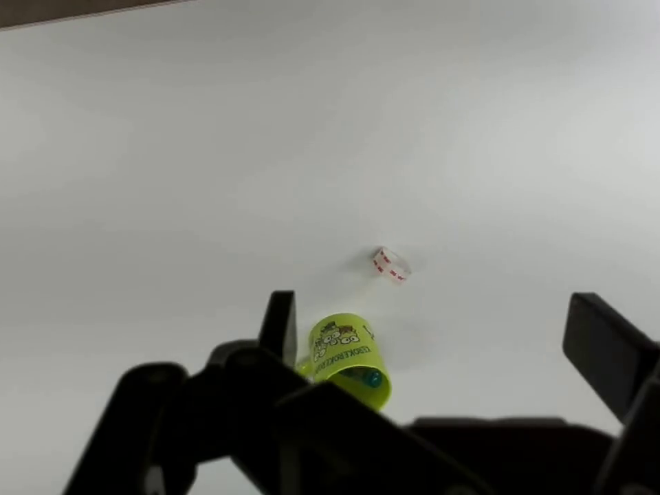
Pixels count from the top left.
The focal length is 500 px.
Report the depth value at the point at (x=107, y=234). Report lengths in millimeters.

Close to 523mm.

closest to cam between the point at (x=243, y=354) and the point at (x=65, y=463)?

Should be the point at (x=243, y=354).

How far is the point at (x=121, y=320) from where the picture was taken, in millimeters?

Somewhere near 576mm.

nearer the camera? the point at (x=196, y=51) or the point at (x=403, y=237)

The point at (x=196, y=51) is closer.

What's the range from the camera to the point at (x=95, y=34), in millimeters?

Around 435mm.

How far would I have to move to get from the point at (x=107, y=234) to the point at (x=403, y=237) in a straight line, in millimeters?

Best guess: 318mm.

